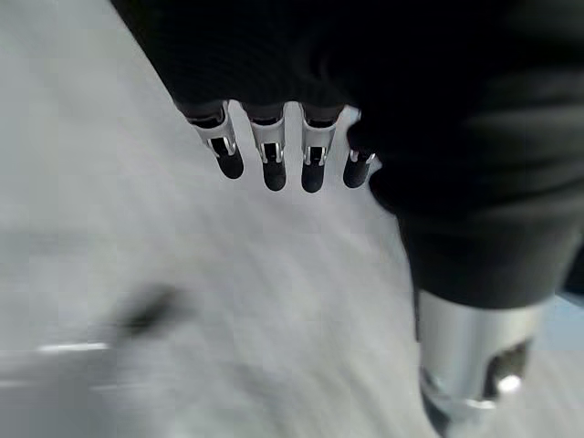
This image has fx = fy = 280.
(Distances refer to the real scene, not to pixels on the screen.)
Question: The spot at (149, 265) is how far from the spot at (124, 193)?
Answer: Approx. 12 cm.

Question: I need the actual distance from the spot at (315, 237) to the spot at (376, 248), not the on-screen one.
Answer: Approx. 15 cm.

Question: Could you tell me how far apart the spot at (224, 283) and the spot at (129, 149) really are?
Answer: Approx. 27 cm.

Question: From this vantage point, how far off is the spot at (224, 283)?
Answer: Approx. 49 cm.

